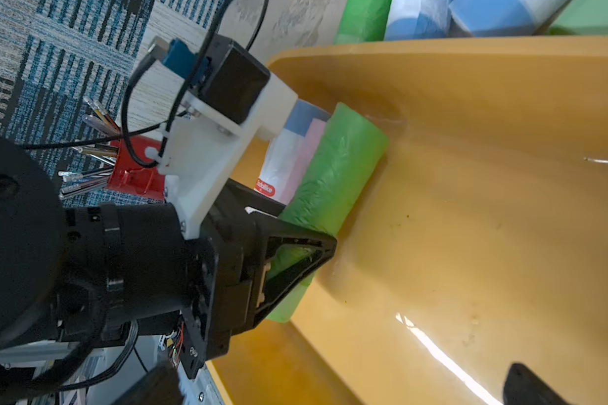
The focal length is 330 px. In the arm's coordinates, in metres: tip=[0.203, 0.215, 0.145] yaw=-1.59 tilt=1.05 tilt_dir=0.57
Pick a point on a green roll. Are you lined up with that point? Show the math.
Green roll: at (351, 148)
Where the gripper would land if lowered vertically: (508, 354)
Gap right in the image ≈ -0.077 m
Gap up in the image ≈ 0.129 m
Image right, in the arm's axes = (cos(yaw), sin(yaw)) = (cos(-1.59), sin(-1.59)) = (-0.019, -1.000)
Image up, in the arm's axes = (-sin(yaw), cos(yaw)) = (1.000, -0.019)
Move = gap right · image right + gap up · image up = -0.077 · (-0.019, -1.000) + 0.129 · (1.000, -0.019) = (0.130, 0.075) m
Goal = tip + move = (0.203, 0.215) + (0.130, 0.075) = (0.333, 0.290) m
Distance to move = √(0.130² + 0.075²) = 0.150 m
Lined up (within 0.02 m)? 0.150 ≥ 0.02, so no
